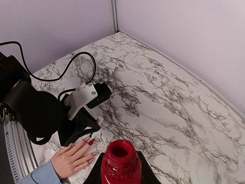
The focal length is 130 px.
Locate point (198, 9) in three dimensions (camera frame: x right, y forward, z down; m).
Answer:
(0.302, 0.371, -0.310)

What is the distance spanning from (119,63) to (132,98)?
8.52 inches

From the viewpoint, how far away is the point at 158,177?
304 mm

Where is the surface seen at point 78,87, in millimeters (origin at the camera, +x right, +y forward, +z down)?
(-77, 244, -6)

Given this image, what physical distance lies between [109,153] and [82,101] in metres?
0.189

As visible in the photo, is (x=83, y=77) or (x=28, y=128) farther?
(x=83, y=77)

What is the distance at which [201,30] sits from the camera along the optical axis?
41.5 centimetres

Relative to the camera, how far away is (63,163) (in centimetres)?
31.6

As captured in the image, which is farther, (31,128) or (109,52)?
(109,52)

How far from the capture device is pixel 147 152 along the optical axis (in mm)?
355

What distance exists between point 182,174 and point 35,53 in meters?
0.880

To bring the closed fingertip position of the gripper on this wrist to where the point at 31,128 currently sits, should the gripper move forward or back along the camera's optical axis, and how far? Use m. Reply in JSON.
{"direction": "forward", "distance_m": 0.031}

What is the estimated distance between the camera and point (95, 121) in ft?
1.035

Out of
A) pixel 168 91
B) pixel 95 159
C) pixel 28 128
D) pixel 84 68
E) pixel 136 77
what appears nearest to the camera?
pixel 28 128

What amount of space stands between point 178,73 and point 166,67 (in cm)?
6.4

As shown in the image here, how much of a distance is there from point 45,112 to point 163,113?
15.04 inches

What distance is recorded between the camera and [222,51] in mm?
377

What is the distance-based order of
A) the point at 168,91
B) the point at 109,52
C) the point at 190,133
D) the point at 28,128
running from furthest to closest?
the point at 109,52, the point at 168,91, the point at 190,133, the point at 28,128

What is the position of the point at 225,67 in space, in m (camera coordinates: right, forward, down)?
(0.415, 0.394, -0.092)

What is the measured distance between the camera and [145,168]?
0.229 feet

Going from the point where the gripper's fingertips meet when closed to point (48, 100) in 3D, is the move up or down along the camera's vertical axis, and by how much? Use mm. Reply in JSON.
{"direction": "up", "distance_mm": 40}

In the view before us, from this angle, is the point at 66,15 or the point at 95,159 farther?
the point at 66,15

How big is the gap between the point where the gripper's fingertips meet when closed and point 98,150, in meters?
0.309

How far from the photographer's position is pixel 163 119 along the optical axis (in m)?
0.418

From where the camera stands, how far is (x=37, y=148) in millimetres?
373

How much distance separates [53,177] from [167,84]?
51.7 cm

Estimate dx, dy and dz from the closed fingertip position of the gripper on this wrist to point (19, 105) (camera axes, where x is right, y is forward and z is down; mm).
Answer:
(-110, 23, -36)
